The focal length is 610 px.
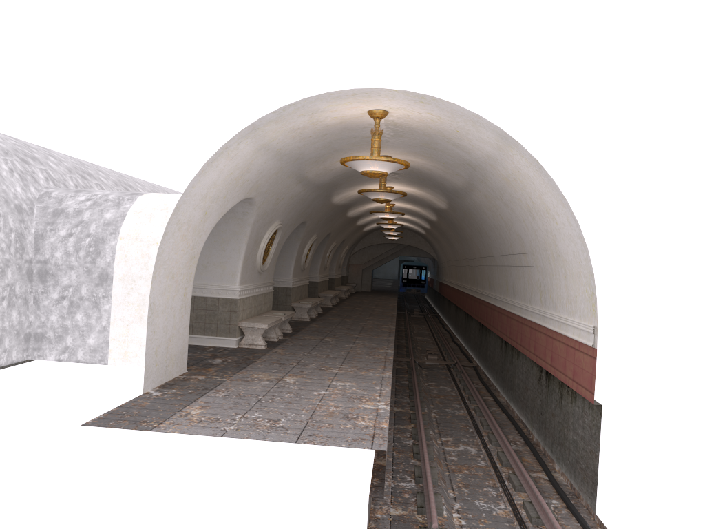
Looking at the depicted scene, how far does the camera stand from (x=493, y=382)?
1546 centimetres

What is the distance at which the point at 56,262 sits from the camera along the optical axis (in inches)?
379

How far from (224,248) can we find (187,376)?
360cm

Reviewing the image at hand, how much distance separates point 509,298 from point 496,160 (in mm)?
5075

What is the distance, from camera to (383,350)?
13.0 meters

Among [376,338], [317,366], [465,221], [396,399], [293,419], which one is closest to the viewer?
[293,419]

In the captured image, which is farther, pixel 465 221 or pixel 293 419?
pixel 465 221

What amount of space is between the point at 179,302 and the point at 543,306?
583cm

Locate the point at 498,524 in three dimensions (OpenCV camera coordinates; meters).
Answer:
(1.71, 3.06, 7.19)

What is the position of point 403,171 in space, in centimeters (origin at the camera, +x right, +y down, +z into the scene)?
(119, -215, 1416)

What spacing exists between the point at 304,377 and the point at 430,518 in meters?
3.36

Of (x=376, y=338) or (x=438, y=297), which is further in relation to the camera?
(x=438, y=297)

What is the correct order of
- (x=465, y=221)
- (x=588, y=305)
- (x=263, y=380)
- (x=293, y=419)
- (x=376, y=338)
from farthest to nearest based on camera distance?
(x=465, y=221) → (x=376, y=338) → (x=263, y=380) → (x=588, y=305) → (x=293, y=419)

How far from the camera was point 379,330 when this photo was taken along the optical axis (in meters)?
16.7

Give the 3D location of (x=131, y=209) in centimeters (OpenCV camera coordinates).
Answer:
(-361, -91, 998)

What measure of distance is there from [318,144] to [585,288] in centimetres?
494

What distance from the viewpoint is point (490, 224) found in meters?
13.2

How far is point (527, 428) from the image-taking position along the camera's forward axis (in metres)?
11.0

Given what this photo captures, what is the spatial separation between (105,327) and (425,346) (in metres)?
14.8

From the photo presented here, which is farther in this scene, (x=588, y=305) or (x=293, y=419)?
(x=588, y=305)

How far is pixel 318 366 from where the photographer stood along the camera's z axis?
1060 cm

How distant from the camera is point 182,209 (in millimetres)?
8021

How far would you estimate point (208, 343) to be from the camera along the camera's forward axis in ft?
39.9
